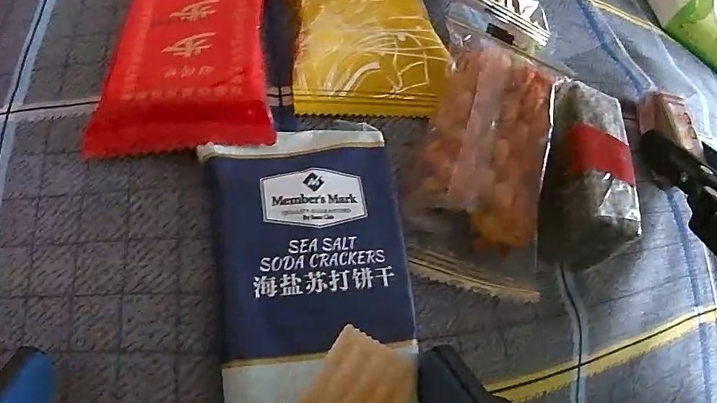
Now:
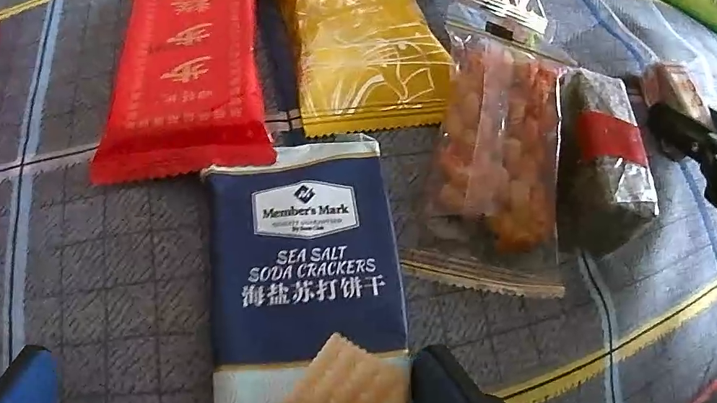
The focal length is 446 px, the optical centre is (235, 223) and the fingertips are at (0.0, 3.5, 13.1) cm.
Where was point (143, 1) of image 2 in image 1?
out of view
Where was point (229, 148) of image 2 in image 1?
[228, 126]
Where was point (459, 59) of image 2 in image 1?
[457, 57]
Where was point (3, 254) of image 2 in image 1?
out of view
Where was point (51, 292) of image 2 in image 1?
[23, 242]
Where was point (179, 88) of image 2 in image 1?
[180, 62]
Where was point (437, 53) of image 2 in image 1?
[435, 49]
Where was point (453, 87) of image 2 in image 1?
[447, 83]
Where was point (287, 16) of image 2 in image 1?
out of view
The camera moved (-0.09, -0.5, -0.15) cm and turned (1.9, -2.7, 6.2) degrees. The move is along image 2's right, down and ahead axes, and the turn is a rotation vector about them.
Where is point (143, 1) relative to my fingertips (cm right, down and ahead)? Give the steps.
Match in image 1: out of view, so can't triangulate
Estimated depth ≈ 17.7 cm
Right of the camera ≈ -4.1 cm
Down from the camera ≈ -9.8 cm
From the fingertips = (right, down, depth) − fingertips = (-4.1, -9.8, 17.7) − (0.0, 3.5, 13.1) = (-4.1, -13.3, 4.6) cm
Between the fingers? no
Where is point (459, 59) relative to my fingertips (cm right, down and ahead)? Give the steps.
Match in image 1: (457, 57)
Lens distortion: too large to triangulate
Estimated depth ≈ 14.6 cm
Right of the camera ≈ 8.6 cm
Down from the camera ≈ -6.3 cm
From the fingertips = (right, down, depth) − fingertips = (8.6, -6.3, 14.6) − (0.0, 3.5, 13.1) = (8.6, -9.8, 1.5) cm
Between the fingers? no
